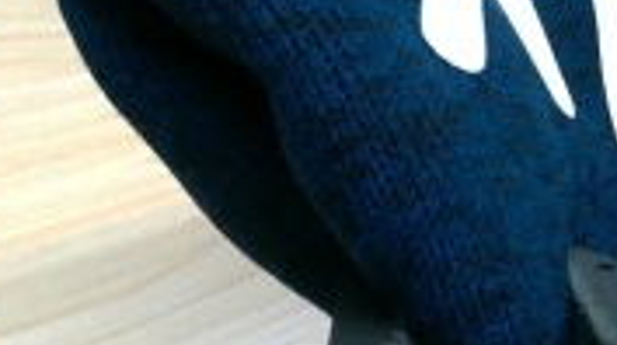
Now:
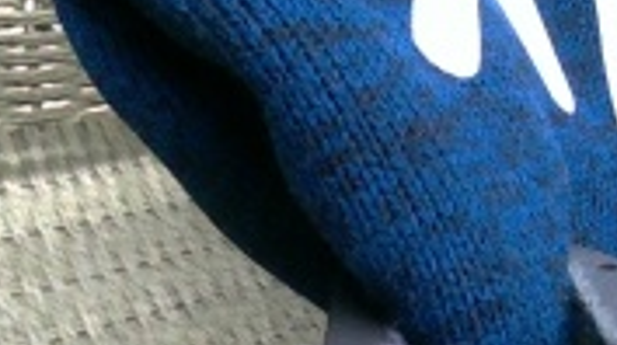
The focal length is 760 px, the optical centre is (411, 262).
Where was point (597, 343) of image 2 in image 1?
on the gripper
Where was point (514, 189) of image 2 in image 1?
moved
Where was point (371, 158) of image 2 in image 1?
moved
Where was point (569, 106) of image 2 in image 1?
moved
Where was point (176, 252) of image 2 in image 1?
out of view
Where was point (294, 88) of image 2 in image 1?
moved
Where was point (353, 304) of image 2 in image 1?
on the gripper
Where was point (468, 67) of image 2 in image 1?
moved
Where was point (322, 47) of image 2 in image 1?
moved
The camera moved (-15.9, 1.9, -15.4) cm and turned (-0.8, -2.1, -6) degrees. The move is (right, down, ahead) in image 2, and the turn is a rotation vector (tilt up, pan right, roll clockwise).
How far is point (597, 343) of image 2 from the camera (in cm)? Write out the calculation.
Same point in image 1: it moves with the camera, so can't triangulate
Depth ≈ 8.2 cm
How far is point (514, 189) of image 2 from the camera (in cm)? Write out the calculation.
Same point in image 1: it moved, so can't triangulate
Depth ≈ 8.8 cm
